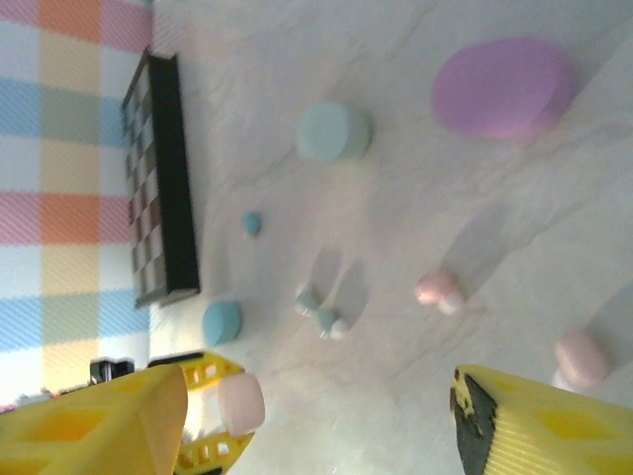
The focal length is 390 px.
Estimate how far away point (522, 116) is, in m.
0.160
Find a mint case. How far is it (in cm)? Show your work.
Location: (333, 132)
Edges: (330, 162), (338, 103)
Apparent span = √((338 − 330)² + (162 − 103)²) = 60 px
Real span ≈ 3.8 cm
Distance from the camera = focal length × real span ÷ apparent span = 390 × 3.8 ÷ 60 = 24.7 cm
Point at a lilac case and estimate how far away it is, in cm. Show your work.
Location: (504, 87)
Edges: (502, 138), (506, 39)
Apparent span = √((506 − 502)² + (138 − 39)²) = 99 px
Real span ≈ 4.1 cm
Distance from the camera = focal length × real span ÷ apparent span = 390 × 4.1 ÷ 99 = 16.2 cm
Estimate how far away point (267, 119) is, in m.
0.369
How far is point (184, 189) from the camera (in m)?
0.525
